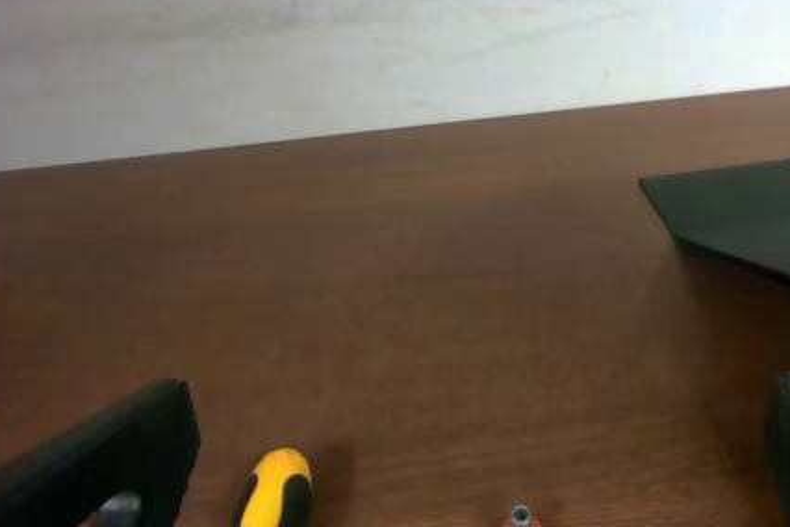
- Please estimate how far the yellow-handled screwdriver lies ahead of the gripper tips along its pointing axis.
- Approximately 0.089 meters.
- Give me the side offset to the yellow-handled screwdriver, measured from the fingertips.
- Left by 0.081 meters.
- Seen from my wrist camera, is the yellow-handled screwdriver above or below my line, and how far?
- Down by 0.140 meters.
